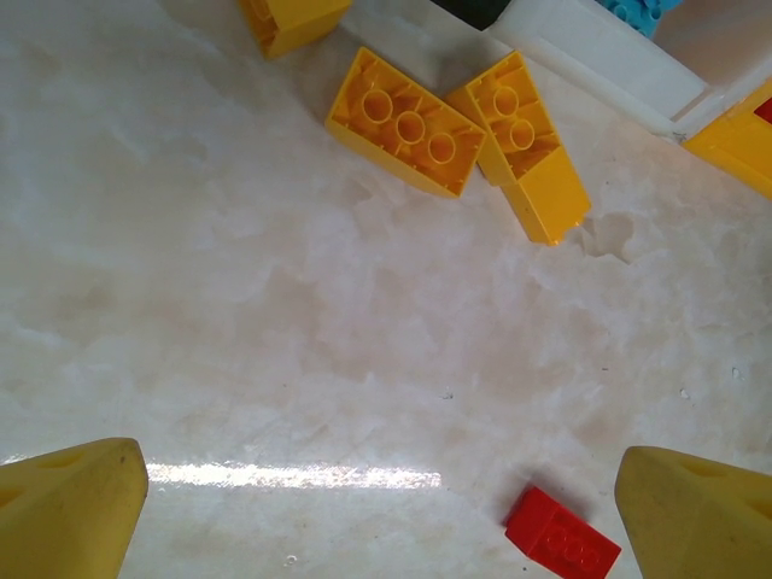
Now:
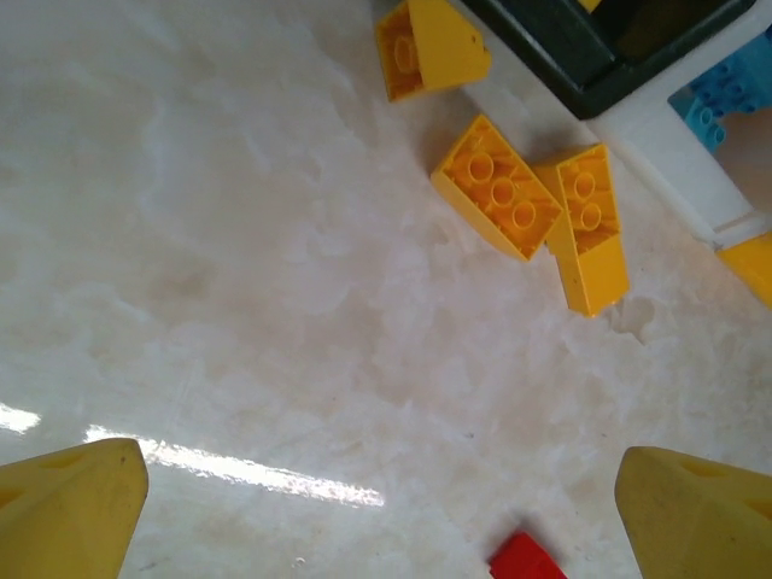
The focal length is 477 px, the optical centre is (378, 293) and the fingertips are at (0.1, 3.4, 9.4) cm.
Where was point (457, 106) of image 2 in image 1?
[346, 48]
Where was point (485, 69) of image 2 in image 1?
out of view
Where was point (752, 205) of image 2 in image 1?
[705, 81]
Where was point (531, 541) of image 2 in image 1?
[544, 495]
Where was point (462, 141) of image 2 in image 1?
[347, 82]
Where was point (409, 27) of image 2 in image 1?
out of view
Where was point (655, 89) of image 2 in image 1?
out of view
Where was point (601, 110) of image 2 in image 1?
[499, 11]
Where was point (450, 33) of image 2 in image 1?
out of view
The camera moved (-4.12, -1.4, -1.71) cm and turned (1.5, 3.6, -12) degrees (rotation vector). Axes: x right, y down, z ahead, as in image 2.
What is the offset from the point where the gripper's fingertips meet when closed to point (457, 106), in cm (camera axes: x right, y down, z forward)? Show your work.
Same point in image 1: (346, 48)
Lens distortion: small
Without the rotation = (346, 48) rotated by (-1.5, -3.6, 12) degrees = (367, 58)
Disparity in x = 367 - 457 = -90 px
Pixels from centre = 367 - 378 = -11 px
Depth = (focal length × move right - pixels from centre × move ahead) / disparity = (477 × (-4.12) - (-11) × (-1.71)) / (-90) = (-1965.24 - 18.81) / (-90) = -1984.05 / (-90) = 22.0 cm
Right of the camera = (x - centre x) × depth / focal length = (457 - 378) × 22.0 / 477 = 3.6 cm
Down from the camera = (y - centre y) × depth / focal length = (106 - 293) × 22.0 / 477 = -8.6 cm
From the fingertips = (right, down, depth) - fingertips = (3.6, -8.6, 22.0) - (0.1, 3.4, 9.4) = (3.5, -12.0, 12.6) cm
Between the fingers? no
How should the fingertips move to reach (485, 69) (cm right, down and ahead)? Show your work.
Same point in image 1: out of view, so can't triangulate
Depth by eye ≈ 18.4 cm
Right of the camera = (x - centre x) × depth / focal length = (485 - 378) × 18.4 / 477 = 4.1 cm
Down from the camera = (y - centre y) × depth / focal length = (69 - 293) × 18.4 / 477 = -8.6 cm
From the fingertips = (right, down, depth) - fingertips = (4.1, -8.6, 18.4) - (0.1, 3.4, 9.4) = (4.0, -12.0, 9.0) cm
Between the fingers? no
